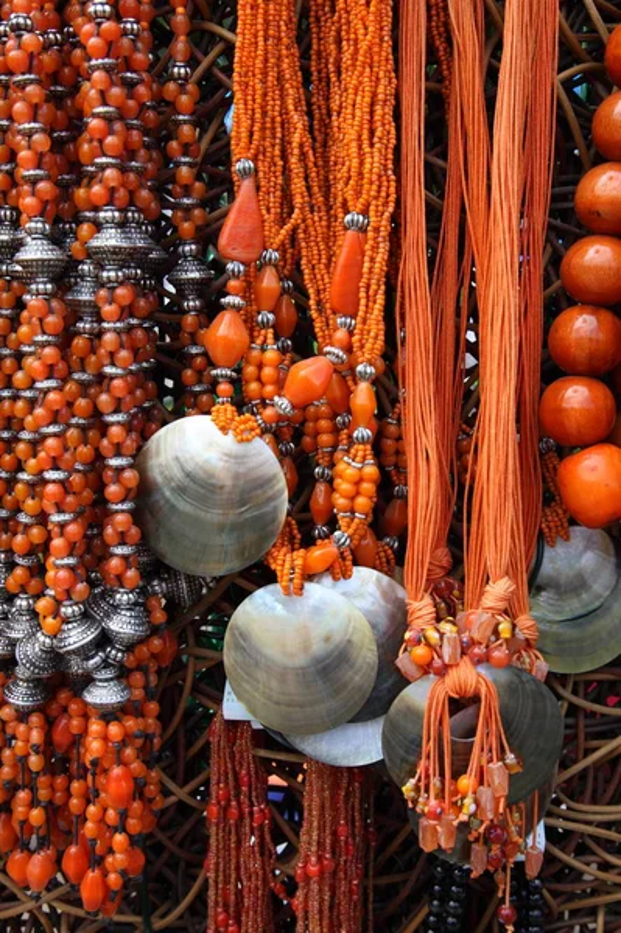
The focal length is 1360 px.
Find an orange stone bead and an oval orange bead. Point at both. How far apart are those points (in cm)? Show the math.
Orange stone bead: pixel (347, 274), depth ≈ 59.3 cm
Oval orange bead: pixel (243, 226), depth ≈ 59.3 cm
Offset in the image plane ≈ 5.0 cm
Depth offset = 59.3 - 59.3 = 0.0 cm
Total distance = √(offset in the image plane² + depth offset²) = √(5.0² + 0.0²) = 5.0 cm
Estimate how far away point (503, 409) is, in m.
0.58
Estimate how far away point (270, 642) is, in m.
0.60
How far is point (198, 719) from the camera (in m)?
0.67
